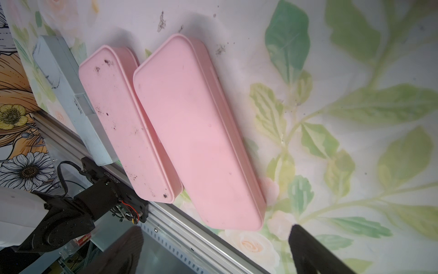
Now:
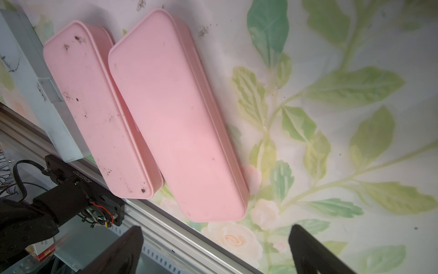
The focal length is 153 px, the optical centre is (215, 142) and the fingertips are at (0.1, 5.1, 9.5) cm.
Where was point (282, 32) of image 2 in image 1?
[302, 49]
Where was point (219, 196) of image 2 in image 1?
[236, 208]
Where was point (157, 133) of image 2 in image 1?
[177, 146]
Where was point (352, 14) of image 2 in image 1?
[383, 29]
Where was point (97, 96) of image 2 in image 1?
[124, 111]
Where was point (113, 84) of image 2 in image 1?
[137, 102]
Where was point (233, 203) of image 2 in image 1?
[250, 215]
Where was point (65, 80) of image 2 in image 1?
[97, 97]
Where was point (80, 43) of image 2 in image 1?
[108, 65]
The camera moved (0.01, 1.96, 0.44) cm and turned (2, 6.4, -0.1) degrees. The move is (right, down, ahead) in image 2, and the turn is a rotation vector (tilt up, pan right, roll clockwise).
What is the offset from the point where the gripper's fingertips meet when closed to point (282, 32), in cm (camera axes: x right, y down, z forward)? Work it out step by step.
Same point in image 1: (302, 49)
Lens distortion: small
Without the rotation = (302, 49) rotated by (-2, -6.4, 0.1) degrees = (279, 61)
Disparity in y = 61 - 32 = 29 px
Pixels from centre = 61 - 142 = -81 px
Depth = (focal length · move down - pixels from centre · move ahead) / disparity = (153 · 1.96 - (-81) · 0.44) / 29 = (299.88 - (-35.64)) / 29 = 335.52 / 29 = 11.6 cm
Right of the camera ≈ 5.1 cm
Down from the camera ≈ -7.8 cm
From the fingertips = (right, down, depth) - fingertips = (5.1, -7.8, 11.6) - (0.1, 5.1, 9.5) = (5.0, -12.9, 2.1) cm
Between the fingers? no
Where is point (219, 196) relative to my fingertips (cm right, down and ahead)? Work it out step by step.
Same point in image 1: (236, 208)
Lens distortion: small, but non-square pixels can throw off triangulation
Depth ≈ 16.7 cm
Right of the camera ≈ 0.5 cm
Down from the camera ≈ 5.5 cm
From the fingertips = (right, down, depth) - fingertips = (0.5, 5.5, 16.7) - (0.1, 5.1, 9.5) = (0.4, 0.4, 7.2) cm
Between the fingers? no
